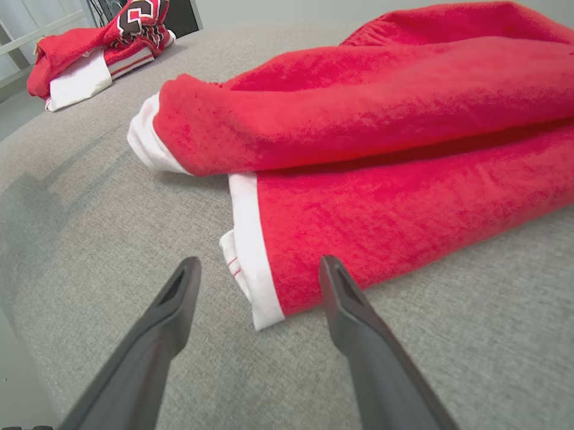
- camera to the surface at (197, 316) distance pls
Answer in centimetres.
- 12.8 cm
- For this photo, is the surface at (9, 15) or the surface at (408, 80) closer to the camera?
- the surface at (408, 80)
- When you look at this photo, can you tell me which of the two, the surface at (251, 284) or the surface at (325, 156), is positioned farther away from the camera that took it?
- the surface at (325, 156)
- Estimate how far from the lens the surface at (297, 294) is. Answer in centimetres.
- 10.9 cm
- In this picture, how far from the camera is the surface at (311, 356), in centimetres?
- 10.8 cm
- Using depth, how far is the surface at (197, 316) from the surface at (408, 80), in centimetres?
- 13.2 cm
